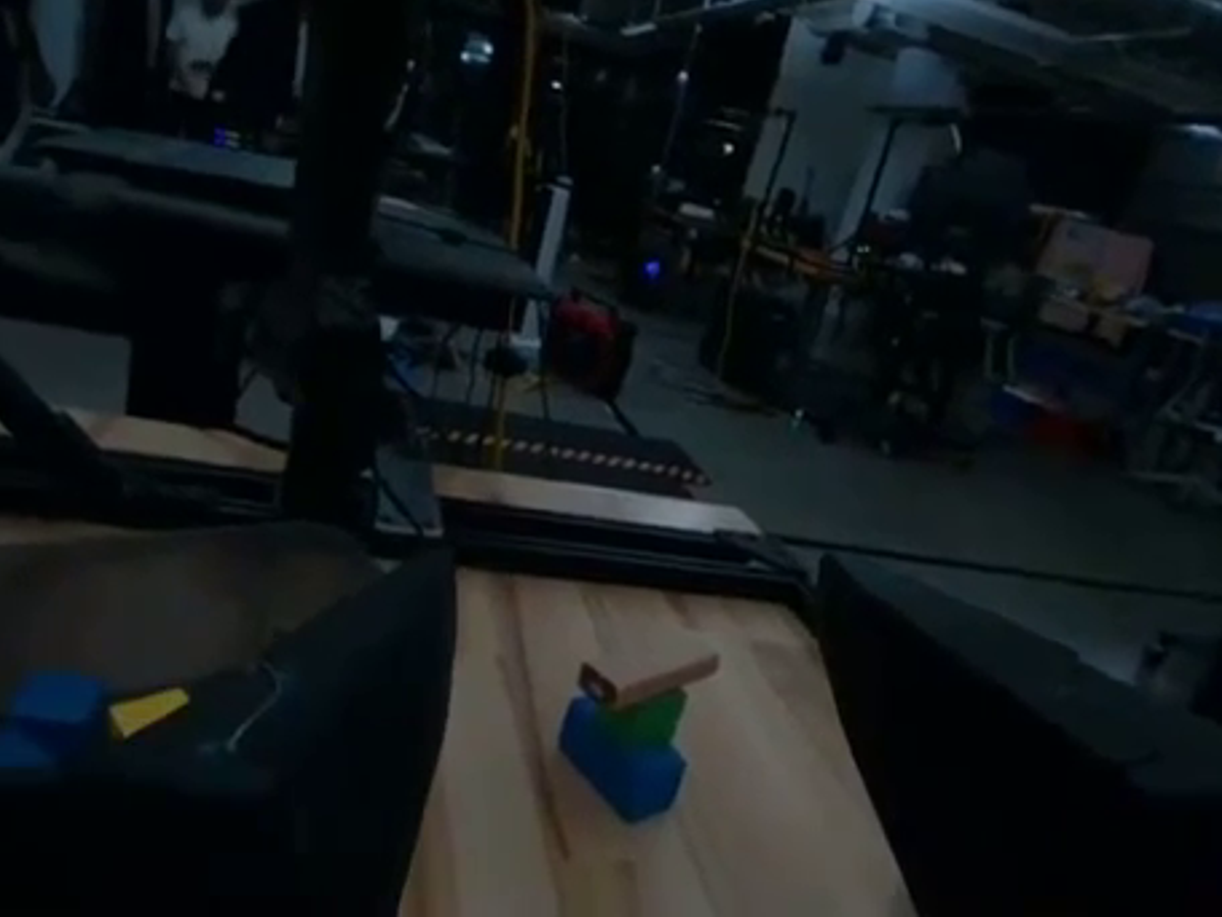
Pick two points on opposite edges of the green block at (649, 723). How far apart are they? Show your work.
Physical span: about 3.6 cm
Edges: (612, 735), (682, 713)
Span in the image = sqrt((682 - 612)^2 + (735 - 713)^2) = 73 px
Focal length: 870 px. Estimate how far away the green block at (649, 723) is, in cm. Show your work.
Depth = focal length * physical span / span in the image = 870 * 3.6 / 73 = 42.9 cm
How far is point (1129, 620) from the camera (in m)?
3.145
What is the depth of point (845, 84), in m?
4.977
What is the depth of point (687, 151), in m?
5.077
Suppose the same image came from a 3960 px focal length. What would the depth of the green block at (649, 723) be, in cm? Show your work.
Depth = focal length * physical span / span in the image = 3960 * 3.6 / 73 = 195.3 cm
